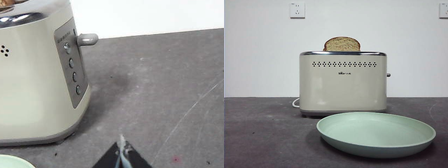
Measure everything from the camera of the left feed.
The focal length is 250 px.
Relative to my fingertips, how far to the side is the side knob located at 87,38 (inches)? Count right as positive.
-1.9

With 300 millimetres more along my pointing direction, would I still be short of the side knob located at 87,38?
nope

